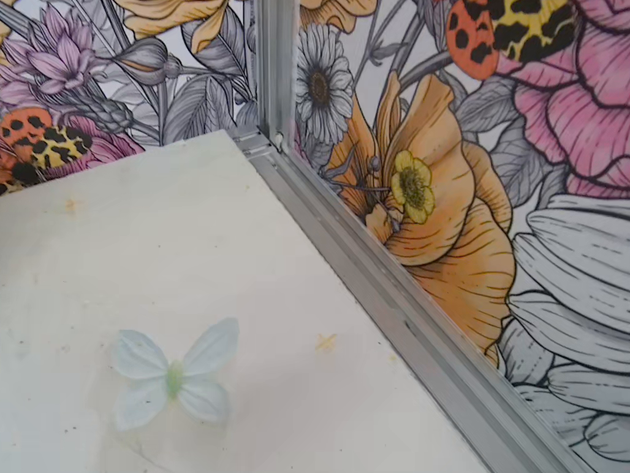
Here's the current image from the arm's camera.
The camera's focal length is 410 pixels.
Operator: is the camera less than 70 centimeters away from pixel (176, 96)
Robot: Yes
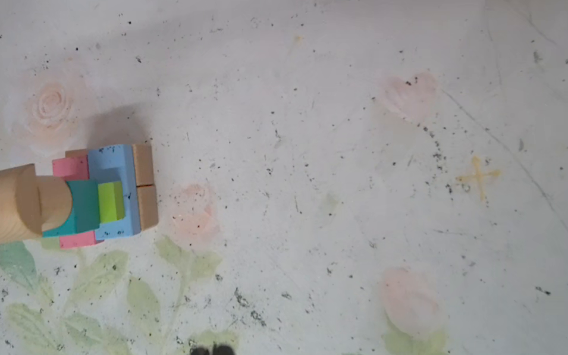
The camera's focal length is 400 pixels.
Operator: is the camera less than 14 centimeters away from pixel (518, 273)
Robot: No
